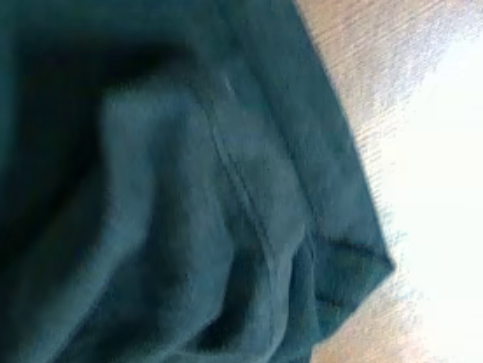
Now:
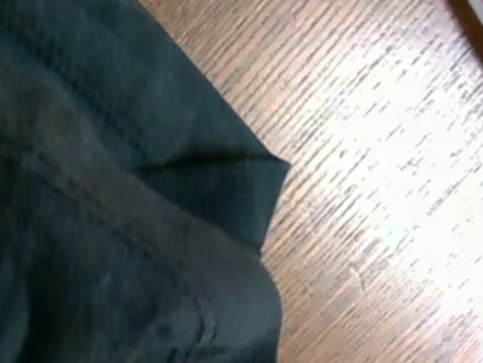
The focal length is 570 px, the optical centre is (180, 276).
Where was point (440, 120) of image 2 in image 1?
out of view
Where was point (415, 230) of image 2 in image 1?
out of view
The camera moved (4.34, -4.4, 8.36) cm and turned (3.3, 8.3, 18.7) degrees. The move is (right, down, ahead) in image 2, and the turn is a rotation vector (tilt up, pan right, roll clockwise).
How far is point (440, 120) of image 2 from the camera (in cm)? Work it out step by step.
Same point in image 1: out of view, so can't triangulate
Estimated depth ~ 16.7 cm
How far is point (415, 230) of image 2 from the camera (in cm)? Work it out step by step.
Same point in image 1: out of view, so can't triangulate
Estimated depth ~ 17.9 cm
